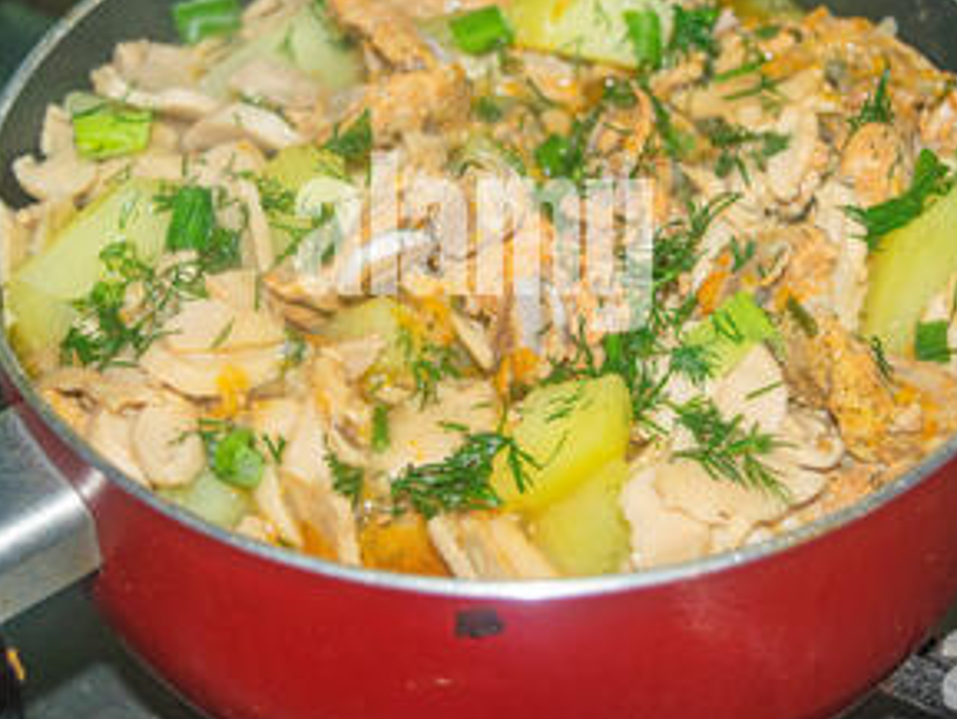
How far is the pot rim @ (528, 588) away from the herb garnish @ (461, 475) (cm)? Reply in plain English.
The vector from the pot rim @ (528, 588) to the herb garnish @ (461, 475) has a length of 6.6 centimeters.

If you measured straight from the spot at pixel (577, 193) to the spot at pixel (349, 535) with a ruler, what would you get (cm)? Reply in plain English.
The spot at pixel (349, 535) lies at a distance from the spot at pixel (577, 193) of about 11.2 centimeters.

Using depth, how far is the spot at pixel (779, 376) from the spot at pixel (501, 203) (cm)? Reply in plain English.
The spot at pixel (779, 376) and the spot at pixel (501, 203) sit about 7.9 centimeters from each other.

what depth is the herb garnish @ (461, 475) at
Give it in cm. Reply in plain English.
In this image, the depth of the herb garnish @ (461, 475) is roughly 53.3 centimeters.

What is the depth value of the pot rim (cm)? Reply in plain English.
Along the camera's viewing axis, the pot rim is 47.1 centimeters out.

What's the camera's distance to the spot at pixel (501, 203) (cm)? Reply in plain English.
The spot at pixel (501, 203) sits 56.9 centimeters from the camera.

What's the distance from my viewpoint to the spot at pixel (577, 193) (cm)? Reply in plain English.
In this image, the depth of the spot at pixel (577, 193) is roughly 58.9 centimeters.

